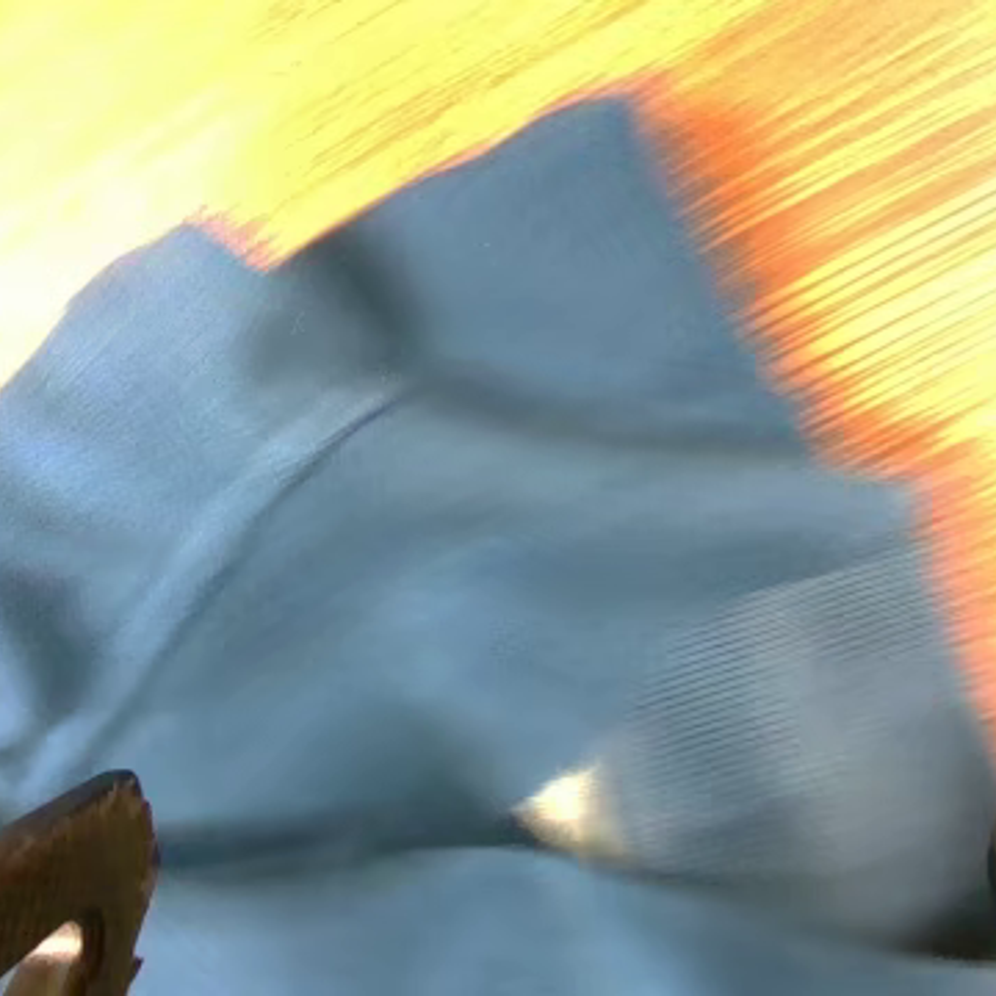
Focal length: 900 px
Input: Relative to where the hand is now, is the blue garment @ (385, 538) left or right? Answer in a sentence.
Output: It's left for the blue garment @ (385, 538).
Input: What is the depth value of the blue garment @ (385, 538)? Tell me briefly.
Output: About 0.184 m.
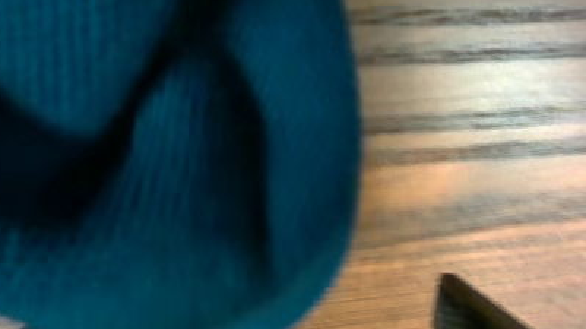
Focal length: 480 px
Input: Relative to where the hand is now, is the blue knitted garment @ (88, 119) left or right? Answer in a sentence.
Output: It's left for the blue knitted garment @ (88, 119).
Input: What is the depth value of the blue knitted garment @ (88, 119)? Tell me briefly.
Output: About 0.075 m.
